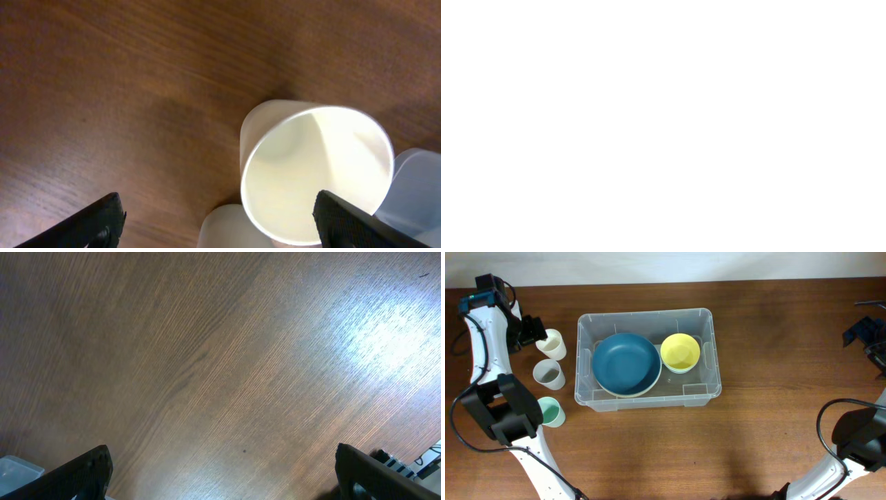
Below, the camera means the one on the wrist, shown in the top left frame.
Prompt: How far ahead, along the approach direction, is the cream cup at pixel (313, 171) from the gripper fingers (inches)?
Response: 2.4 inches in the pointing direction.

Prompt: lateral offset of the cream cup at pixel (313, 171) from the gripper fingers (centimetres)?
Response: I'd say 6.8 centimetres to the right.

